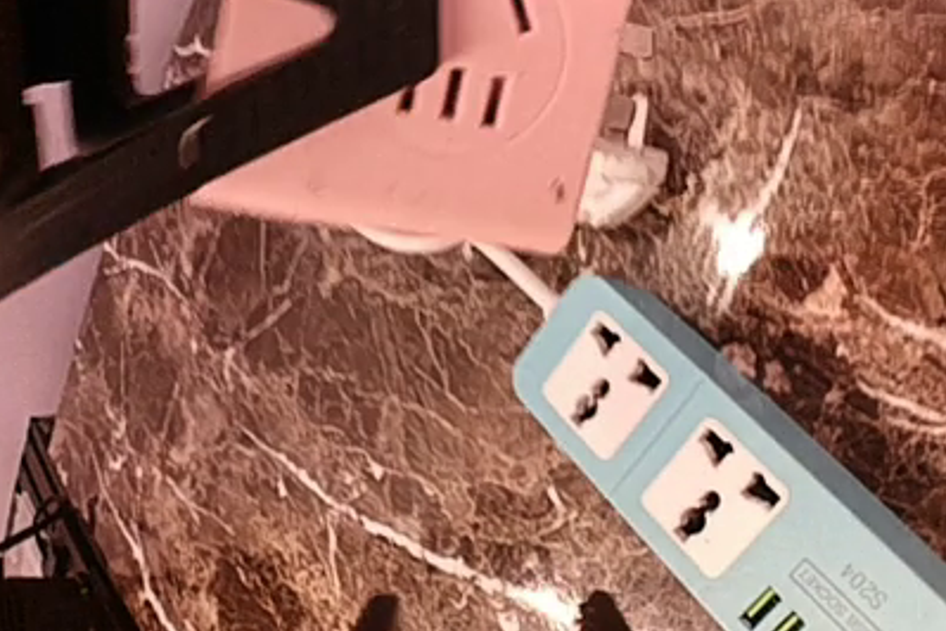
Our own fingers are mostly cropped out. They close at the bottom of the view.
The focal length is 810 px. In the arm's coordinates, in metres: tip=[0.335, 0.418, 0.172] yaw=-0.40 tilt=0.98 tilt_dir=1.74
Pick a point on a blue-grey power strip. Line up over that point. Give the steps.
Blue-grey power strip: pixel (838, 603)
Where the gripper would land: (805, 539)
Error right in the picture ≈ 0.008 m
Error up in the picture ≈ -0.017 m
Picture right, in the arm's axes = (cos(yaw), sin(yaw)) = (cos(-0.40), sin(-0.40)) = (0.921, -0.389)
Picture up, in the arm's axes = (-sin(yaw), cos(yaw)) = (0.389, 0.921)
Move = error right × picture right + error up × picture up = 0.008 × (0.921, -0.389) + (-0.017) × (0.389, 0.921) = (0.001, -0.019) m
Goal = tip + move = (0.335, 0.418) + (0.001, -0.019) = (0.336, 0.399) m
Length of the move = √(0.001² + (-0.019)²) = 0.019 m
Lined up already (within 0.02 m)? 0.019 < 0.02, so yes
